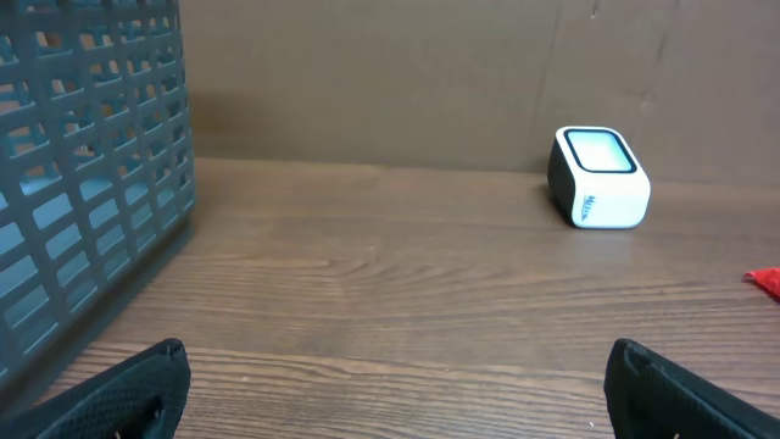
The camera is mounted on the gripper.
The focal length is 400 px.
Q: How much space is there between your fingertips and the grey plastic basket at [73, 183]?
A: 269 millimetres
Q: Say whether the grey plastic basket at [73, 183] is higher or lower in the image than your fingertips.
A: higher
